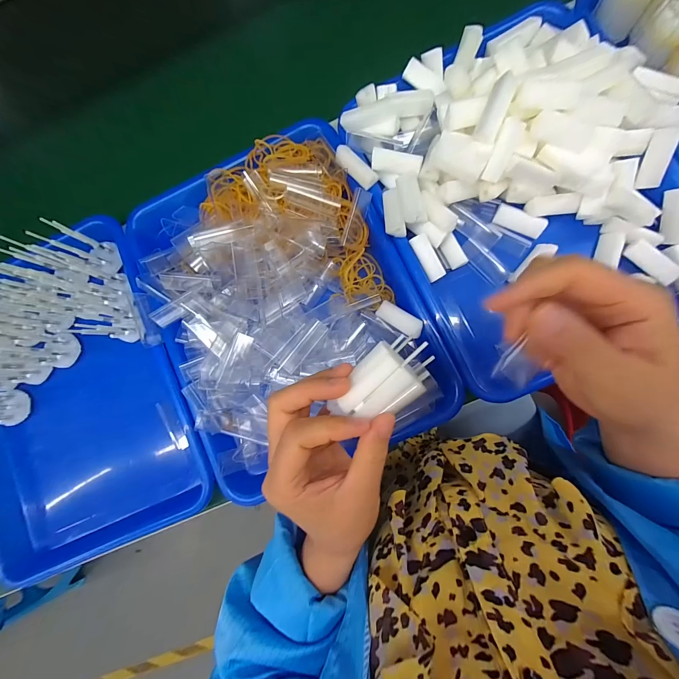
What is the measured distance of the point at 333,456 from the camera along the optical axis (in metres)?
0.225

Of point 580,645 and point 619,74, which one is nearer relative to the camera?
point 580,645

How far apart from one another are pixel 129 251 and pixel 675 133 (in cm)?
51.8

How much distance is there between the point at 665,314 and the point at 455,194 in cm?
18.0

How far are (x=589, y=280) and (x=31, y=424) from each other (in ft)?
1.784

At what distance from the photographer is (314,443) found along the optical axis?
6.61 inches

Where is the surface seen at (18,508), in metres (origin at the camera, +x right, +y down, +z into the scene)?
(-0.362, 0.190, 0.340)

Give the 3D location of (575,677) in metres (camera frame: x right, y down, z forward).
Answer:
(0.112, 0.160, 0.143)

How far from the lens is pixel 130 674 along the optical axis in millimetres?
1111

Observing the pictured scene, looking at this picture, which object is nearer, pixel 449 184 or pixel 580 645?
pixel 580 645

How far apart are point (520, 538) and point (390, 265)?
23.6cm

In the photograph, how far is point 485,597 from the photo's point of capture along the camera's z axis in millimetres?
174

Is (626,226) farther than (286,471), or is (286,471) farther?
(626,226)

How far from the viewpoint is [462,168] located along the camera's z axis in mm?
260

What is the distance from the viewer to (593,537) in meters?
0.177

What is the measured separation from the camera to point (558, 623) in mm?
164

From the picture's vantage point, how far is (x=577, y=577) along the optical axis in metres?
0.168

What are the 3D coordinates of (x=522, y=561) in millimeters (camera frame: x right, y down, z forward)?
(112, 135, 185)

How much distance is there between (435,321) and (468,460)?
0.405ft

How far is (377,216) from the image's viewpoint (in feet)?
0.973

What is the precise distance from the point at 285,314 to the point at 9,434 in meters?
0.353
